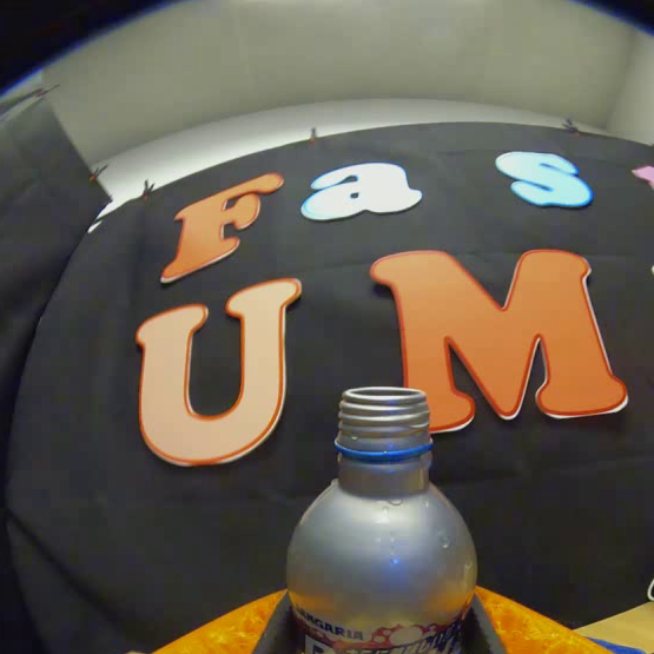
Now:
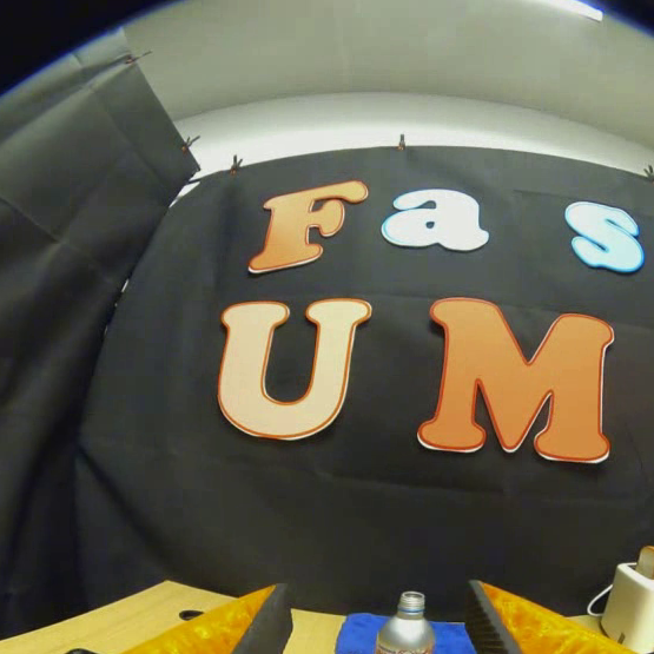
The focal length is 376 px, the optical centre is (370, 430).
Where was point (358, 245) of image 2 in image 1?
[278, 230]
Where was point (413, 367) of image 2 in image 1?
[363, 341]
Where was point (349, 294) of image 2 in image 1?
[273, 276]
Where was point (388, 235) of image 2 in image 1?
[309, 213]
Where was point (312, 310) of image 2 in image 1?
[233, 303]
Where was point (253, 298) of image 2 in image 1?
[167, 307]
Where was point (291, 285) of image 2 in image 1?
[208, 285]
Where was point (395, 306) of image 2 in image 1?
[329, 280]
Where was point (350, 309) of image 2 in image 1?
[276, 291]
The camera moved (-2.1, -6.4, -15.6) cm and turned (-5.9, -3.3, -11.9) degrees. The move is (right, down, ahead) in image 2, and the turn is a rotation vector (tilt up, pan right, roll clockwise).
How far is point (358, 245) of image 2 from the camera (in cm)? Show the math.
Same point in image 1: (278, 230)
Lens distortion: too large to triangulate
Depth ~ 71.6 cm
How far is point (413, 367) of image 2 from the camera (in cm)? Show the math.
Same point in image 1: (363, 341)
Lens distortion: too large to triangulate
Depth ~ 64.2 cm
